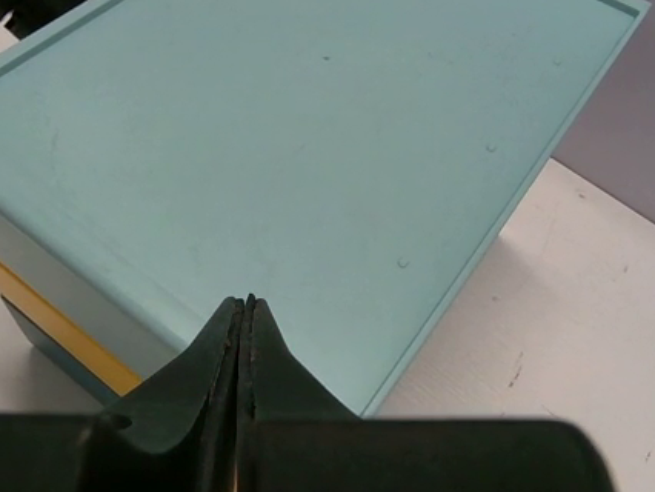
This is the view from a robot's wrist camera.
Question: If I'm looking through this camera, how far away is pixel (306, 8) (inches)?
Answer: 12.6 in.

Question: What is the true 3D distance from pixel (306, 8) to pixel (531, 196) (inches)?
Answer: 13.6 in.

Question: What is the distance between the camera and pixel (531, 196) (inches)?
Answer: 23.1 in.

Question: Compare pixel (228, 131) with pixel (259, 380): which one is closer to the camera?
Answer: Pixel (259, 380).

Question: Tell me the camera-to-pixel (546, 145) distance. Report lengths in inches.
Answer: 11.3 in.

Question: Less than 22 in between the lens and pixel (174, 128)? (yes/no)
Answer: Yes.

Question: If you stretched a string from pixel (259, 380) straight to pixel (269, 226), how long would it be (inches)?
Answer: 5.9 in.

